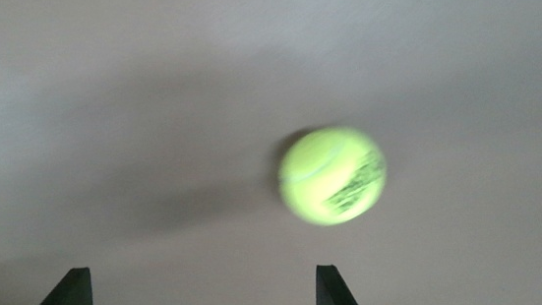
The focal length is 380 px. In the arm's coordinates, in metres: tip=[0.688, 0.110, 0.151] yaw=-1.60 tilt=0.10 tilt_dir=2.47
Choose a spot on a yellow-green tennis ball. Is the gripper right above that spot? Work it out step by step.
Yellow-green tennis ball: pixel (332, 171)
Spot straight below the gripper: (225, 170)
Offset right in the picture ≈ 0.075 m
Offset up in the picture ≈ 0.016 m
Picture right, in the arm's axes = (cos(yaw), sin(yaw)) = (cos(-1.60), sin(-1.60)) = (-0.029, -1.000)
Picture up, in the arm's axes = (-sin(yaw), cos(yaw)) = (1.000, -0.029)
Move = offset right × picture right + offset up × picture up = 0.075 × (-0.029, -1.000) + 0.016 × (1.000, -0.029) = (0.014, -0.075) m
Target = tip + move = (0.688, 0.110) + (0.014, -0.075) = (0.702, 0.035) m
Length of the move = √(0.014² + (-0.075)²) = 0.076 m
Lined up (within 0.02 m)? 0.076 ≥ 0.02, so no
